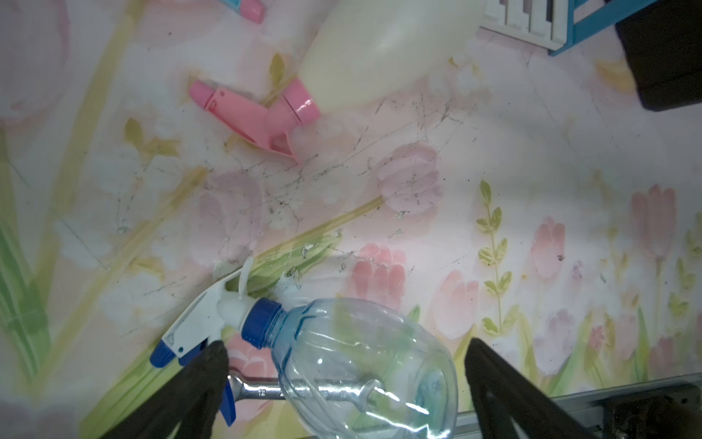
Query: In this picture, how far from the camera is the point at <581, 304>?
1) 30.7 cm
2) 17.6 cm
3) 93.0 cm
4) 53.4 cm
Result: 1
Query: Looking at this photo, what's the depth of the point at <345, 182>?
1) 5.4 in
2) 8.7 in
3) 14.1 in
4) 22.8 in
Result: 2
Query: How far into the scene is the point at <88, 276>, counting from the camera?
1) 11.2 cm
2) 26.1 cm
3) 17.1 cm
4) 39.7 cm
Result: 3
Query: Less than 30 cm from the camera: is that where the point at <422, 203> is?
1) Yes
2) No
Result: 1
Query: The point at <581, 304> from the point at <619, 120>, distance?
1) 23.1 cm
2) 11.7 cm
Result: 1
